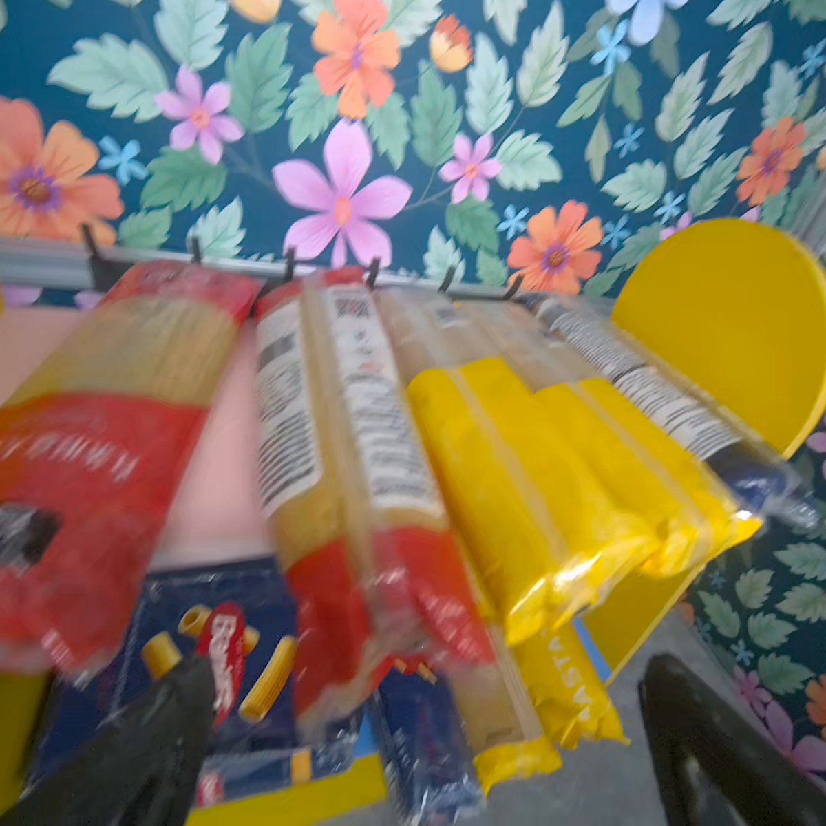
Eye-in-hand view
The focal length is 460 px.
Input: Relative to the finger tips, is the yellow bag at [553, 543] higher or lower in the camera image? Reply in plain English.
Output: The yellow bag at [553, 543] is higher in the camera image.
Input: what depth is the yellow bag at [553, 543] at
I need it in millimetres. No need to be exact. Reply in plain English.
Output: The yellow bag at [553, 543] sits 197 millimeters from the camera.
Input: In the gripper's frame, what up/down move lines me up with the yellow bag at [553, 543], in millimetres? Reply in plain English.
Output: For the arm to point straight at the yellow bag at [553, 543], its up/down shift in the tool frame is 45 millimeters down.
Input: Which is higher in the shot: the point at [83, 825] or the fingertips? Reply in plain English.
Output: In the shot, the fingertips appear higher than the point at [83, 825].
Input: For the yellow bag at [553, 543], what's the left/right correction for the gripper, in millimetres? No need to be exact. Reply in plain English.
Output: The left-right offset of the yellow bag at [553, 543] with respect to the end effector is 53 millimeters right.
